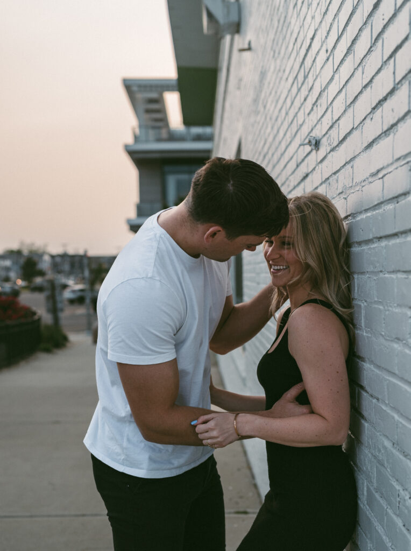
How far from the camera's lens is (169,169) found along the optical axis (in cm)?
2472

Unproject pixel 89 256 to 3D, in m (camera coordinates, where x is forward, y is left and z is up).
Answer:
(18.58, 4.52, 0.74)

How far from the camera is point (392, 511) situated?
55.0 inches

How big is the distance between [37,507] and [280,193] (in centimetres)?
348

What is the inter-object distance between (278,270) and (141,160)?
22948 mm

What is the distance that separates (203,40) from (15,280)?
67.9 meters

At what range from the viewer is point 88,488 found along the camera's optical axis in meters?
4.25

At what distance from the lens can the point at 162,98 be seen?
75.0ft

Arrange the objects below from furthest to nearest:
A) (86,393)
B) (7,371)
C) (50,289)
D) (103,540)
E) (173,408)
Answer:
(50,289), (7,371), (86,393), (103,540), (173,408)

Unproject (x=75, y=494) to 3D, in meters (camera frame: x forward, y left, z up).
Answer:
(4.12, 1.12, -1.88)

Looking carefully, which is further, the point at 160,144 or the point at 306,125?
the point at 160,144

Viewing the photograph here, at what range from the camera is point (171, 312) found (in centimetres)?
178

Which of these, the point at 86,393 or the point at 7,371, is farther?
the point at 7,371

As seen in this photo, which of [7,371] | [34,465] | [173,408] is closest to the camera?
[173,408]

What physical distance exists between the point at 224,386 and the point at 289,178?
18.8ft

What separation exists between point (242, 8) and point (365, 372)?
5.01 m

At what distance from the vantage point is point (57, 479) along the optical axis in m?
4.42

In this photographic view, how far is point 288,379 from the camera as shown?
185 centimetres

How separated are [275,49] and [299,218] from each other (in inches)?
73.4

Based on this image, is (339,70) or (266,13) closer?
(339,70)

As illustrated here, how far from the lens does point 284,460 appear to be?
1851mm

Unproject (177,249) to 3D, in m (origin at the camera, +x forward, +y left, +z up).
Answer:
(1.89, 0.11, 0.10)

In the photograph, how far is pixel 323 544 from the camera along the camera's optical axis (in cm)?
175
